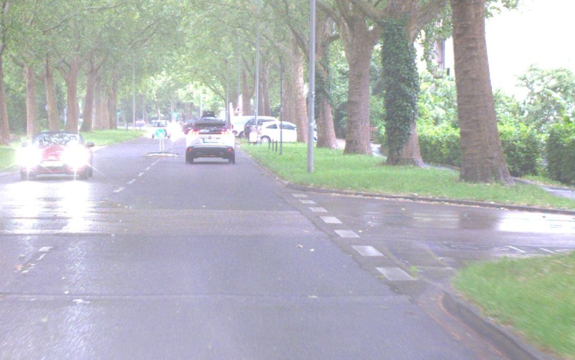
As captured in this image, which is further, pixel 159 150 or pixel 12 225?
pixel 159 150

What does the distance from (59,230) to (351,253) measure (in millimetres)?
4399

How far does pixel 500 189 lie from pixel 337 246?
15.0 meters

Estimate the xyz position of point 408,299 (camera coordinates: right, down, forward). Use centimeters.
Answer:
(100, 98, 1438)

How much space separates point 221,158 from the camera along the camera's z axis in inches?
2415

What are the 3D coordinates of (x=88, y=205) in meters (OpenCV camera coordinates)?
(-3.24, 0.40, 28.10)

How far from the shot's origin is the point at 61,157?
145 ft

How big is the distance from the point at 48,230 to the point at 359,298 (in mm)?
8023

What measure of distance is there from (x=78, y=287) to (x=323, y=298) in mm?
2160

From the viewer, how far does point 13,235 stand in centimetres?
2104

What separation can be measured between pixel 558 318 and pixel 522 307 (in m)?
1.29

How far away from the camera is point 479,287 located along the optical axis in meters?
13.8

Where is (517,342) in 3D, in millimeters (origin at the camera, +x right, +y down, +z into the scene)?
(1506, 1056, 11399)

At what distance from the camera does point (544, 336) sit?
430 inches

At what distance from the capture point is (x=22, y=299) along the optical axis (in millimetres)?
14095

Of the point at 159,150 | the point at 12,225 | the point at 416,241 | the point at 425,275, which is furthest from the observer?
the point at 159,150

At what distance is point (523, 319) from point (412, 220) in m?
12.6

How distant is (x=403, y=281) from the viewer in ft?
52.6

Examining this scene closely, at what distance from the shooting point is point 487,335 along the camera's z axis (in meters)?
12.2

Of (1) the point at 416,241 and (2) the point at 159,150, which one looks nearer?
(1) the point at 416,241

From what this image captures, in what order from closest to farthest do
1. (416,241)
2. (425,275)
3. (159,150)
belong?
(425,275), (416,241), (159,150)

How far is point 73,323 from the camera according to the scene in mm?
12619
